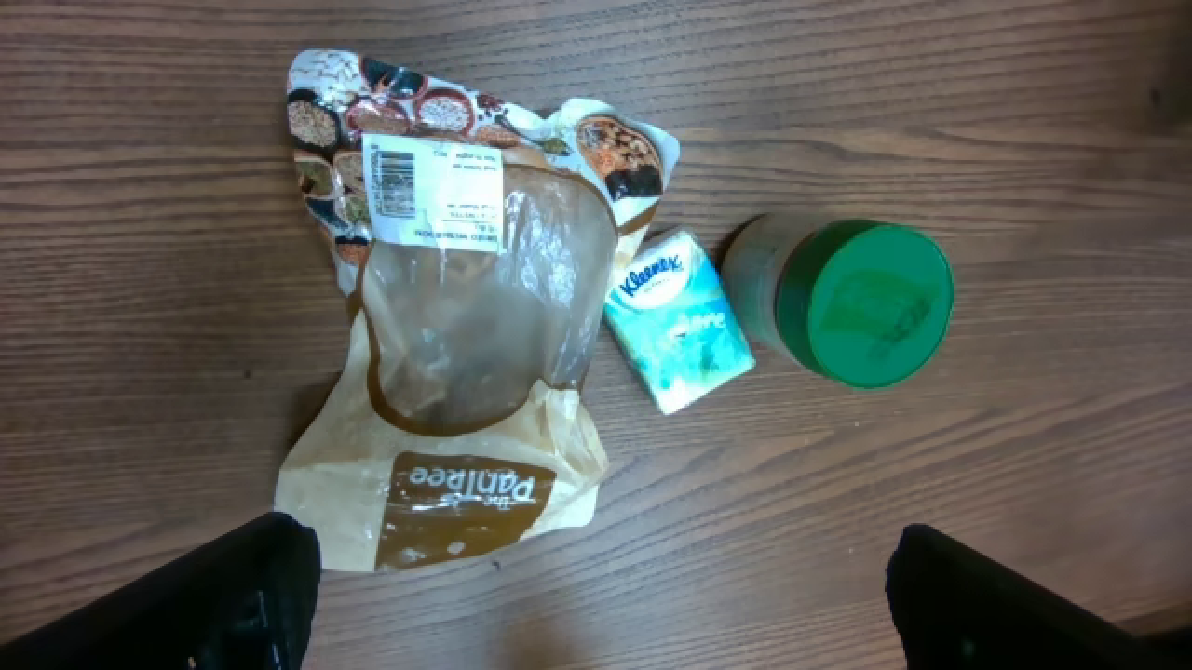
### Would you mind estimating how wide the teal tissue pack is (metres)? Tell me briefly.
I'd say 0.053 m.

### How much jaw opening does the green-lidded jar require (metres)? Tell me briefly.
I'd put it at 0.062 m.

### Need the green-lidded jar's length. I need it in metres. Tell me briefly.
About 0.096 m, I think.

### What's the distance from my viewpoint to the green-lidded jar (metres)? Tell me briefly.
That's 0.229 m.

